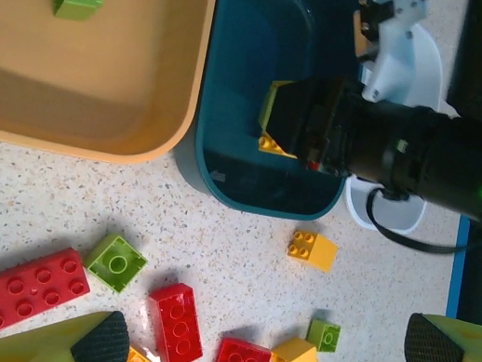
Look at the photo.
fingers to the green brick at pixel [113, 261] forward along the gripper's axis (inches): 5.7
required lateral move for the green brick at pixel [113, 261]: left
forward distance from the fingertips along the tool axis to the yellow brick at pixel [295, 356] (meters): 0.194
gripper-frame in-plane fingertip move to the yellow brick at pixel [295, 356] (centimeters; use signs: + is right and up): 3.1, -24.6
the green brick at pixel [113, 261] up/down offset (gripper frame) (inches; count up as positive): -3.5
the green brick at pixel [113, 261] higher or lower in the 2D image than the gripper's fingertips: higher
